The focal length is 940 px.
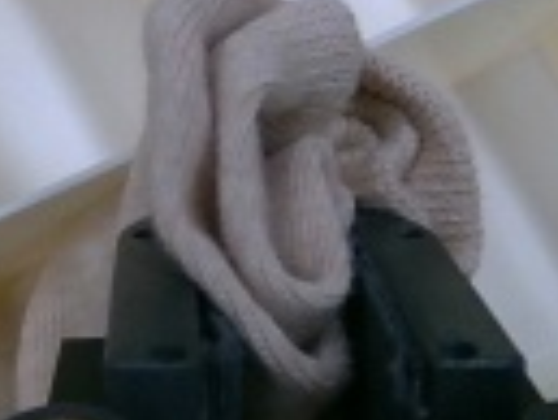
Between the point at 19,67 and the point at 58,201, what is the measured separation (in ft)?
0.25

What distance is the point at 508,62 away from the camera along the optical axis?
6.96 inches

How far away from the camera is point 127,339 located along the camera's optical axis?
75 millimetres

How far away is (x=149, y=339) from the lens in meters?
0.07

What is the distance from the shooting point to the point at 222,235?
8.8 cm

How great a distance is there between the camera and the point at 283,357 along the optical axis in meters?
0.09

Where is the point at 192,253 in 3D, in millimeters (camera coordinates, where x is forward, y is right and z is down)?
(85, -8, 4)

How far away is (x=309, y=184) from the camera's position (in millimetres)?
92

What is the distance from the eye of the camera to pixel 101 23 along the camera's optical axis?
165mm

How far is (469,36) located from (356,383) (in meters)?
0.07

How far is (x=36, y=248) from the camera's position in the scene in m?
0.11

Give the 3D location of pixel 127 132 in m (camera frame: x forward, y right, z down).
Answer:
(0.161, -0.026, -0.013)

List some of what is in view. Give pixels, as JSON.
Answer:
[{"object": "rolled beige sock", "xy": [270, 110]}]
